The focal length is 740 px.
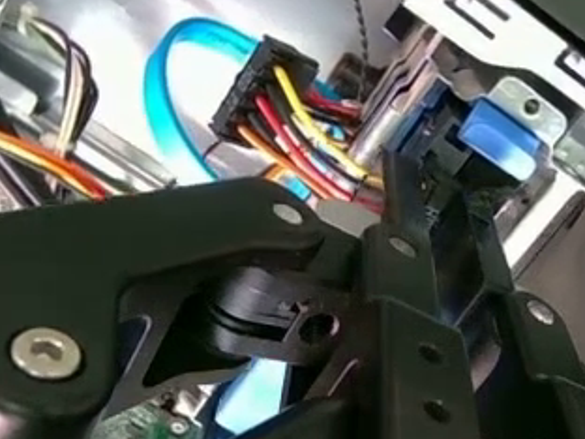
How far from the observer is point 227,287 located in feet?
0.356

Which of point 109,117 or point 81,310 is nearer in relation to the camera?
point 81,310

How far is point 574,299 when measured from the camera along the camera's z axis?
0.831ft

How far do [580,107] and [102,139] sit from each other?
231 mm

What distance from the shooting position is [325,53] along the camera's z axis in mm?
306

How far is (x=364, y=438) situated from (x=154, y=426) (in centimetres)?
29.6

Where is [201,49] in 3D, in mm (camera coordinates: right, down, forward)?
(-37, -69, 314)

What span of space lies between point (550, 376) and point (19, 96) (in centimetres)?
27.5

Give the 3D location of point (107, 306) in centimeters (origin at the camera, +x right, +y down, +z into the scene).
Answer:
(-2.0, 0.9, 8.2)

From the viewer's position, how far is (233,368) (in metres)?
0.116

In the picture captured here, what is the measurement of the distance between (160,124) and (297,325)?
6.4cm

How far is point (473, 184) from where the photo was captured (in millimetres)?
162

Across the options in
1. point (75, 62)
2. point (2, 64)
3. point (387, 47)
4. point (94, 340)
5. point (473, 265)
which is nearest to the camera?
point (94, 340)

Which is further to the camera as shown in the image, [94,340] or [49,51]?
[49,51]

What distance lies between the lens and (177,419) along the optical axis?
35.3 centimetres

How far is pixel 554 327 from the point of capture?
118 mm

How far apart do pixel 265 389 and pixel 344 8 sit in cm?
17.8

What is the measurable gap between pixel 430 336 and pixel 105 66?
0.854 feet

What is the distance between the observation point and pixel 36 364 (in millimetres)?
71

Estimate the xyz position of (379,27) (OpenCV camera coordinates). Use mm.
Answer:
(35, -76, 297)

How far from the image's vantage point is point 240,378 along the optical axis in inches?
7.08

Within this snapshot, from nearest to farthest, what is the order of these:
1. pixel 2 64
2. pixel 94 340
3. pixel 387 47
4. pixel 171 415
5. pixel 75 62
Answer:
pixel 94 340 → pixel 75 62 → pixel 387 47 → pixel 2 64 → pixel 171 415

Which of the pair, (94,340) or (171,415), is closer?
(94,340)
